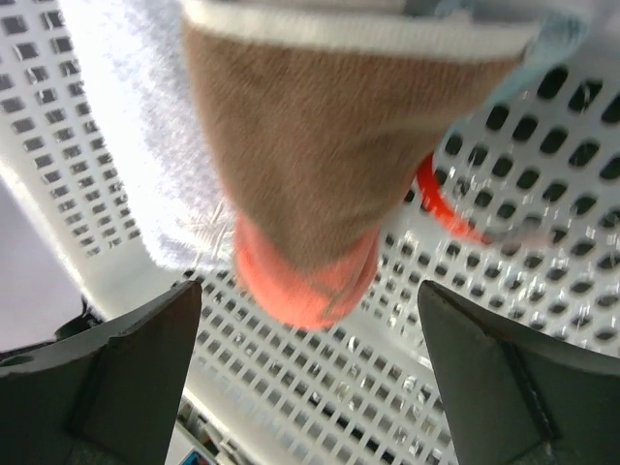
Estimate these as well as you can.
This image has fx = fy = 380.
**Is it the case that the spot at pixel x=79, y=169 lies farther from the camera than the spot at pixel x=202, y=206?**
Yes.

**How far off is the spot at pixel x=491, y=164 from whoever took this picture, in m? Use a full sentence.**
Seen from the camera, the spot at pixel x=491, y=164 lies at a depth of 0.14 metres.

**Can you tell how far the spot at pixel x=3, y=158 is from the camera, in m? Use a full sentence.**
The image puts the spot at pixel x=3, y=158 at a depth of 0.18 metres.

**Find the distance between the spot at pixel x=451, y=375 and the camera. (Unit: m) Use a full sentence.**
The spot at pixel x=451, y=375 is at a depth of 0.11 metres.

